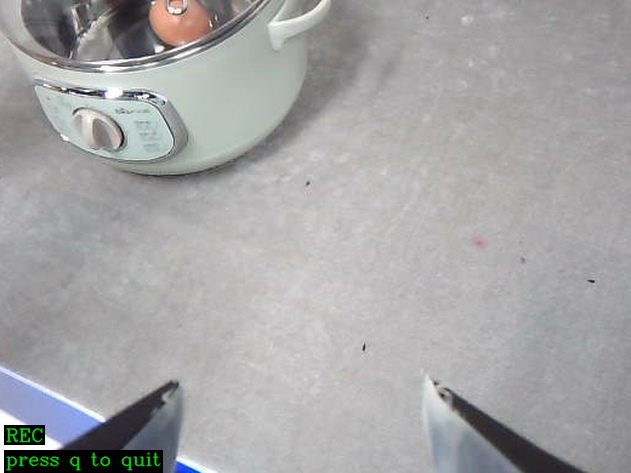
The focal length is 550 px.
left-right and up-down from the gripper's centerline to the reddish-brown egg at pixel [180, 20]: left by 11.4 cm, then up by 11.8 cm
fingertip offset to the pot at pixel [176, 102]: left by 10.0 cm, then up by 5.5 cm, then forward by 31.3 cm
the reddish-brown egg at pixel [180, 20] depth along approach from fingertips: 41.4 cm
